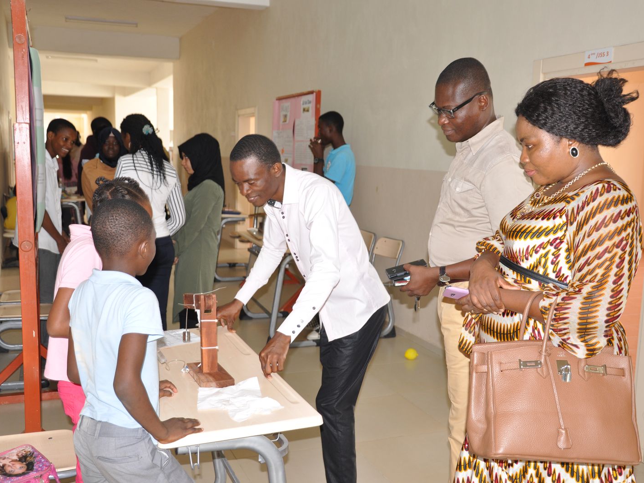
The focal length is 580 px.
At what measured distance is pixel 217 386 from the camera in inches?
69.3

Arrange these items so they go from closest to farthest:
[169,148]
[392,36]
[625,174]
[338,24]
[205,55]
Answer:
1. [392,36]
2. [338,24]
3. [625,174]
4. [205,55]
5. [169,148]

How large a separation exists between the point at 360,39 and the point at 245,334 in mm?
2985

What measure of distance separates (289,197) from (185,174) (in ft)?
40.0

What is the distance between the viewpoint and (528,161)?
148 cm

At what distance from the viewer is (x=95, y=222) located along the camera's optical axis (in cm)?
157

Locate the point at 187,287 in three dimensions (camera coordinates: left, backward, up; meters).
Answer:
(1.02, -4.40, -0.35)

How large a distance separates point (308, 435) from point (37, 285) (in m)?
1.61

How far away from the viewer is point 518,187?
209 cm

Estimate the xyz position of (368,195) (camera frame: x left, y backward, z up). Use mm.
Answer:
(-450, -5580, 441)

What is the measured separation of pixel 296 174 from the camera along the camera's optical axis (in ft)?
6.84

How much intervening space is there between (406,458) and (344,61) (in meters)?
4.15

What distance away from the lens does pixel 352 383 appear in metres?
2.20

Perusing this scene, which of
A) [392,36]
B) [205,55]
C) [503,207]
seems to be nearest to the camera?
[503,207]

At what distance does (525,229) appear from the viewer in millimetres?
1468

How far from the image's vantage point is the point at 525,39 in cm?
359

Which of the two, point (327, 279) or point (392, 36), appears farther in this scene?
point (392, 36)

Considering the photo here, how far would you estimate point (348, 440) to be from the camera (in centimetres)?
216

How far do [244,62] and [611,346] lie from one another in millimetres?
8384

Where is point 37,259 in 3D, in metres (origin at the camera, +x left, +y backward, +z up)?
(1.26, -2.56, -0.08)

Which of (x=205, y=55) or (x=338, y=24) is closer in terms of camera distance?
(x=338, y=24)

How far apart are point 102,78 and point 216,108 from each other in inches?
311

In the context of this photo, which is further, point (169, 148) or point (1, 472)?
point (169, 148)
